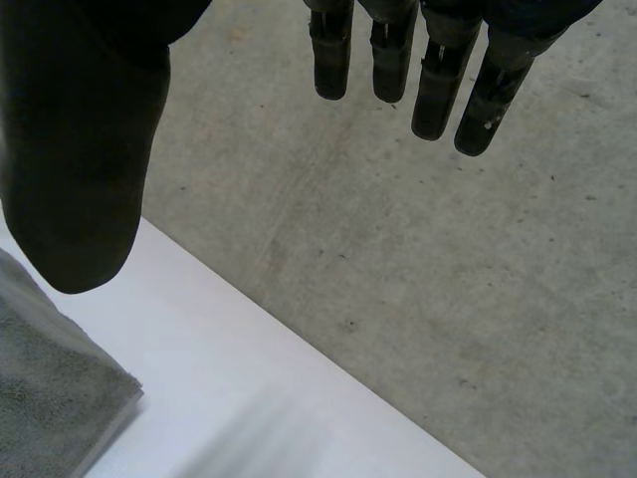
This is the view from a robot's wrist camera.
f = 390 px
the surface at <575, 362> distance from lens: 0.580 metres
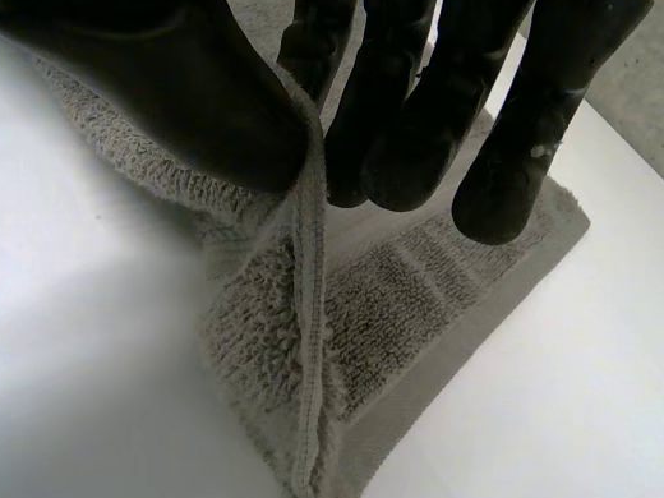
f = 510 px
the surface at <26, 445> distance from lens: 0.136 metres
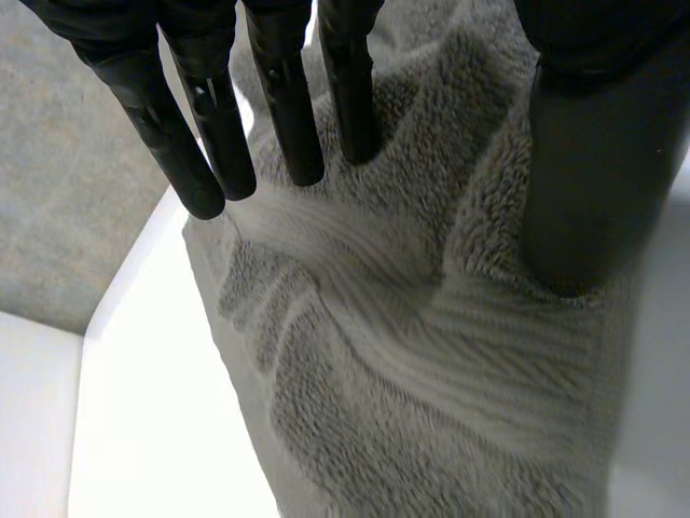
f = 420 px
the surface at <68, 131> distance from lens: 0.571 metres
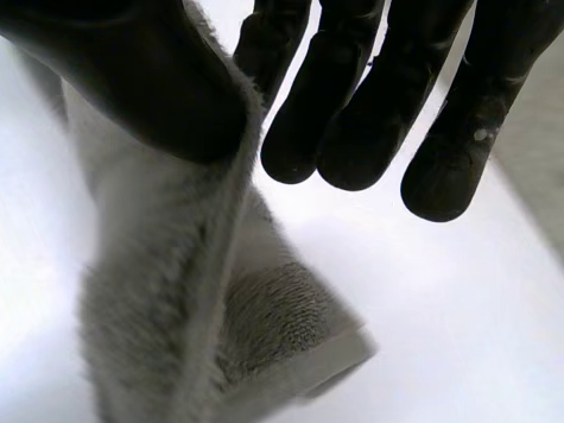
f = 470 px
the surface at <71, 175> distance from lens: 0.321 metres
